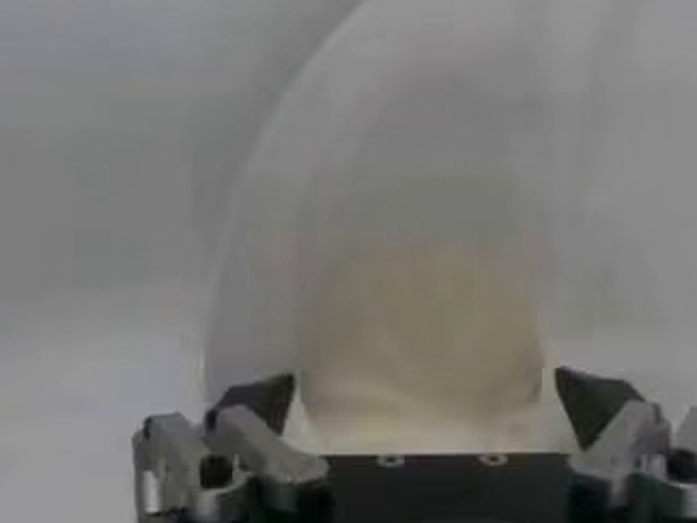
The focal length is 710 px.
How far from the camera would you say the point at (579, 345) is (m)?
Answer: 0.255 m
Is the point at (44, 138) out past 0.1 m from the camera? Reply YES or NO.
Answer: YES
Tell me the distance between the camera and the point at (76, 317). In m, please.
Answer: 0.237 m
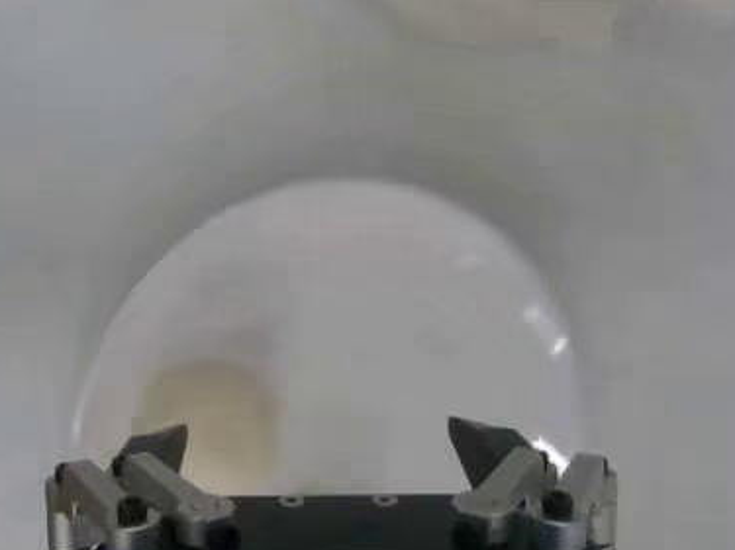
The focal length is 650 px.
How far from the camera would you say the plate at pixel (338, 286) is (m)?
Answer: 0.388 m
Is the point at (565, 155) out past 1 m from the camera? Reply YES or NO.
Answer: NO
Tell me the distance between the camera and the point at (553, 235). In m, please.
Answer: 0.448 m
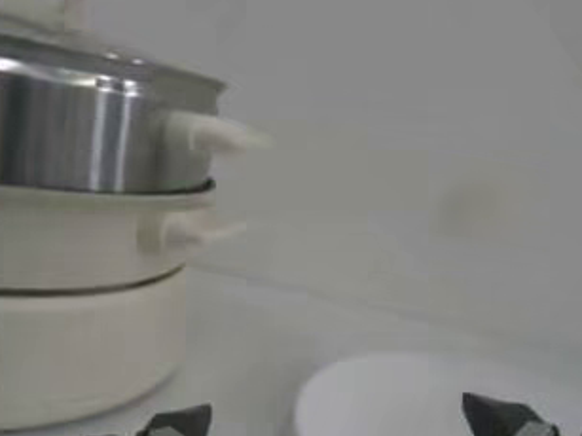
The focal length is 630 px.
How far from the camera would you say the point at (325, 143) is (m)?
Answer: 0.752 m
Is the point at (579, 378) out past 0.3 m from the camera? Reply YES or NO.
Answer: YES
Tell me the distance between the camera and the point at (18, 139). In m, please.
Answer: 0.322 m
